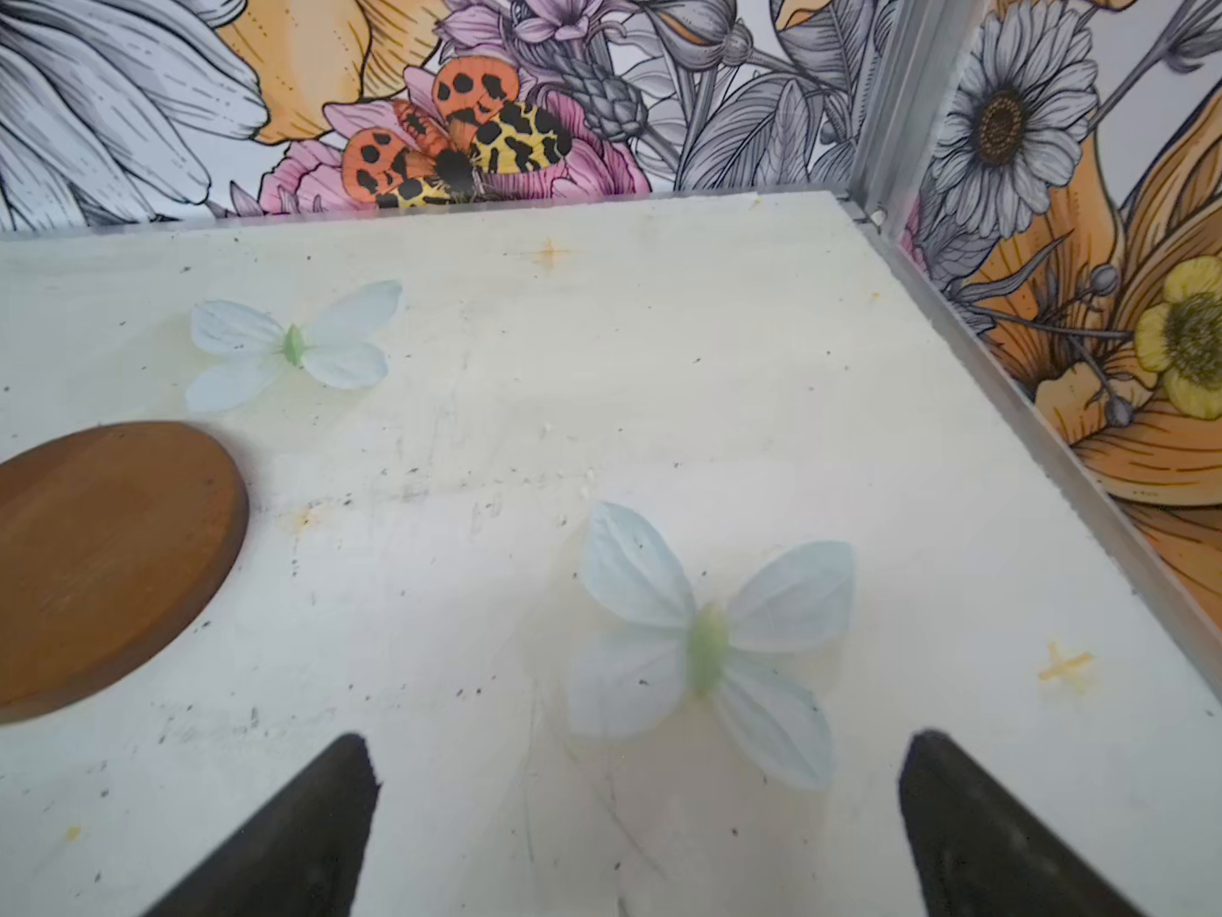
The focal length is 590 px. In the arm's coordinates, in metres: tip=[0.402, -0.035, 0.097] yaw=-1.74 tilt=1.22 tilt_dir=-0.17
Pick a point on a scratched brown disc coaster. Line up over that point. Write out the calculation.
Scratched brown disc coaster: pixel (56, 572)
Spot straight below the gripper: (625, 872)
Offset right in the image ≈ -0.194 m
Offset up in the image ≈ 0.076 m
Image right, in the arm's axes = (cos(yaw), sin(yaw)) = (cos(-1.74), sin(-1.74)) = (-0.168, -0.986)
Image up, in the arm's axes = (-sin(yaw), cos(yaw)) = (0.986, -0.168)
Move = offset right * image right + offset up * image up = -0.194 * (-0.168, -0.986) + 0.076 * (0.986, -0.168) = (0.108, 0.179) m
Goal = tip + move = (0.402, -0.035) + (0.108, 0.179) = (0.510, 0.144) m
Distance to move = sqrt(0.108^2 + 0.179^2) = 0.209 m
Lined up already (within 0.02 m)? 0.209 >= 0.02, so no
